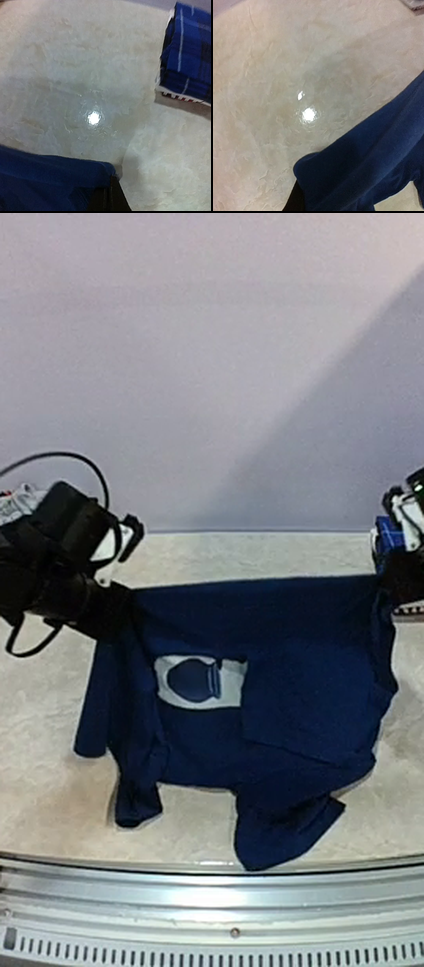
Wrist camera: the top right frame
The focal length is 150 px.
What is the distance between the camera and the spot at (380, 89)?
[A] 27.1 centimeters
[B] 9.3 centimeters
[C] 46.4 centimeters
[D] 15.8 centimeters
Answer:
A
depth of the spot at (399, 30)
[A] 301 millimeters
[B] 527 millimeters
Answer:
A
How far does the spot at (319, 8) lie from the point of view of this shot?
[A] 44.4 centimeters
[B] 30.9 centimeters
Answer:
B
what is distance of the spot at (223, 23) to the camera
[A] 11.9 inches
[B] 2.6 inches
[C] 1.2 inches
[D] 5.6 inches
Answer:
A
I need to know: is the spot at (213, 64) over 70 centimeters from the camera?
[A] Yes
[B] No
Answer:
B
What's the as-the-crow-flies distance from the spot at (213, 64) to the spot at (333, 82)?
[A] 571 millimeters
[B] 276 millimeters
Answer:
B
